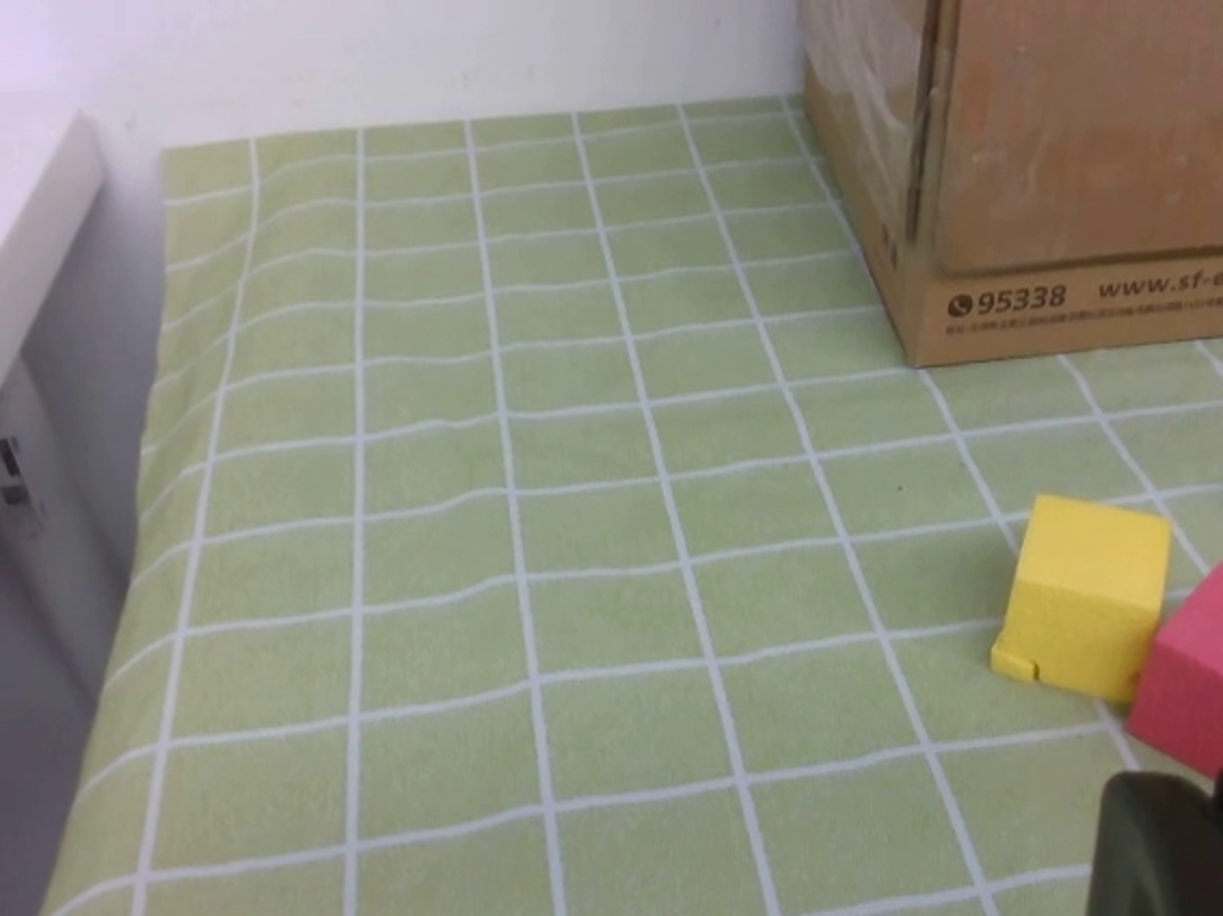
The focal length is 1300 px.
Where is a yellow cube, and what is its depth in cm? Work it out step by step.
Pixel: (1083, 616)
Edges: (1063, 686), (1107, 506)
Apparent size = sqrt((1107 - 1063)^2 + (686 - 506)^2) = 185 px
True size ≈ 5.1 cm
Distance from the camera = focal length * true size / apparent size = 1300 * 5.1 / 185 = 35.8 cm
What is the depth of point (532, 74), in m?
0.632
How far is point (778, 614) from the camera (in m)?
0.388
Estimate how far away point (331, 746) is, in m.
0.356
